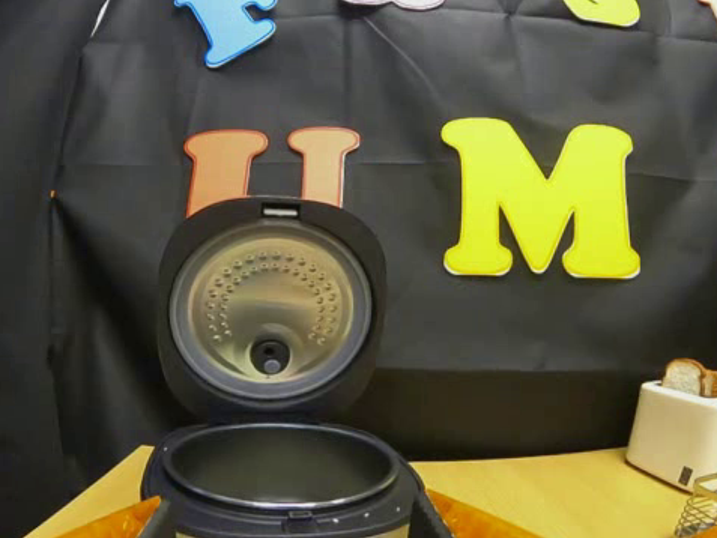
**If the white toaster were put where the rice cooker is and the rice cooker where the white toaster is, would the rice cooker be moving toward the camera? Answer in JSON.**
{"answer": "no"}

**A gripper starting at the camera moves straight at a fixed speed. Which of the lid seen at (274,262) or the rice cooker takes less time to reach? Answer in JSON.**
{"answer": "the rice cooker"}

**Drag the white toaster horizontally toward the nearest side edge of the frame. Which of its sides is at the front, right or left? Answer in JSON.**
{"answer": "right"}

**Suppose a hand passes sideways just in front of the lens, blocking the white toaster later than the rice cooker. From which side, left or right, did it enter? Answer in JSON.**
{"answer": "left"}

